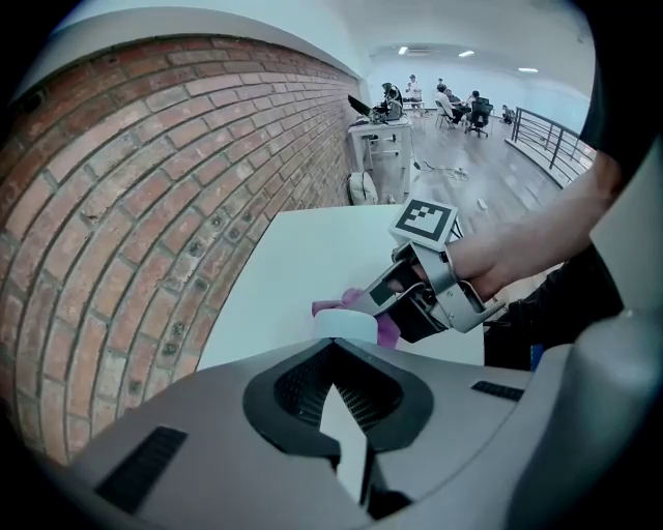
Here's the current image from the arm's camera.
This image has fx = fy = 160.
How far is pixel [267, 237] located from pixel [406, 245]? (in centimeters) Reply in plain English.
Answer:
roughly 47.0 centimetres
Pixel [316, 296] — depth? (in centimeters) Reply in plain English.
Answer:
That's 35.6 centimetres.
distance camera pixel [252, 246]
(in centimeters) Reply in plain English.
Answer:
Pixel [252, 246] sits about 49.0 centimetres away.
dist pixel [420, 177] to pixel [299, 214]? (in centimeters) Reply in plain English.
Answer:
They're about 234.6 centimetres apart.
